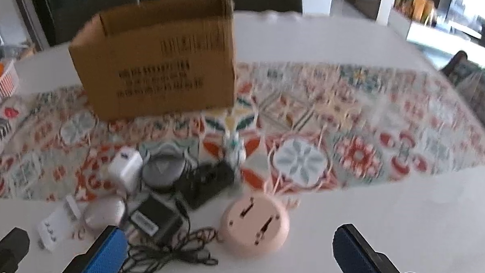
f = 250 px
Q: To grab the cardboard box located at column 159, row 56, should the gripper move toward the left or right side of the image?
A) left B) right
A: A) left
Q: Suppose the cardboard box located at column 159, row 56 gets nudged to the right in the picture; would it end up more centred?
A) yes B) no
A: A) yes
Q: If a camera held a short fixed distance away must tile images to capture a whole object, which of the cardboard box located at column 159, row 56 or the pink round gadget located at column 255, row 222 would need fewer tiles?
A) the cardboard box B) the pink round gadget
A: B) the pink round gadget
Q: Suppose the pink round gadget and the cardboard box located at column 159, row 56 traded containers that were each made to measure. Which would end up not fitting, the cardboard box located at column 159, row 56 or the pink round gadget?
A) the cardboard box B) the pink round gadget
A: A) the cardboard box
